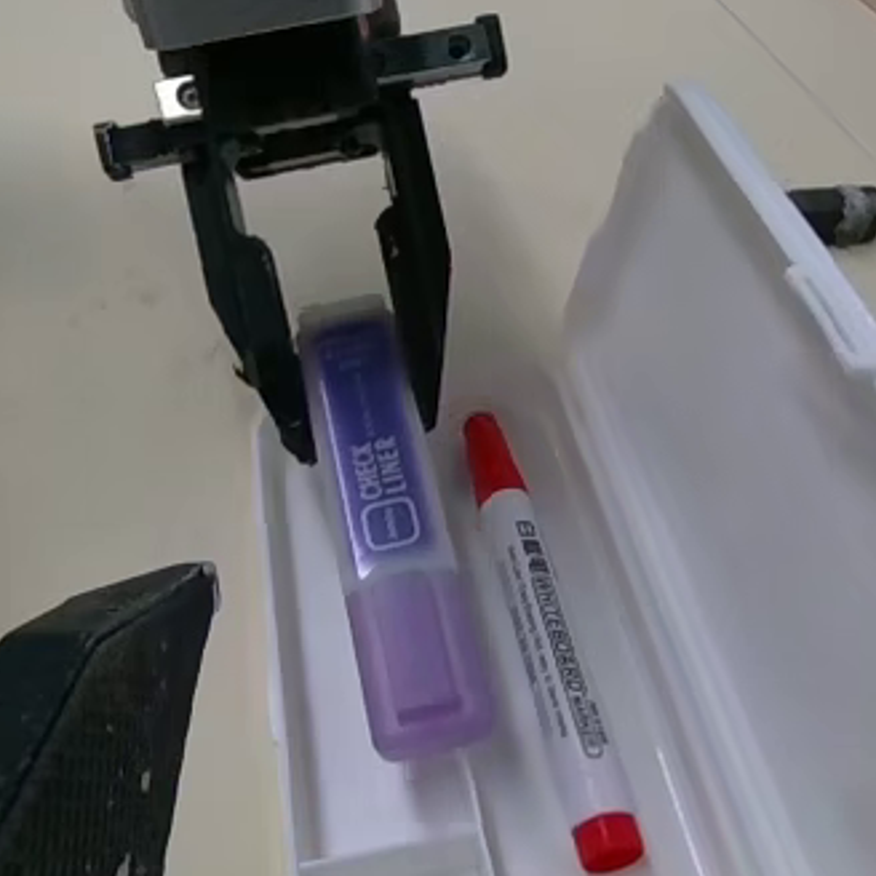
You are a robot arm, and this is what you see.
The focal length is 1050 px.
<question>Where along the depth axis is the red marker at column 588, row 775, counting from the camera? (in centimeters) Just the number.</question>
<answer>22.3</answer>
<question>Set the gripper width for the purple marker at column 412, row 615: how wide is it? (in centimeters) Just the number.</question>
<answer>2.4</answer>
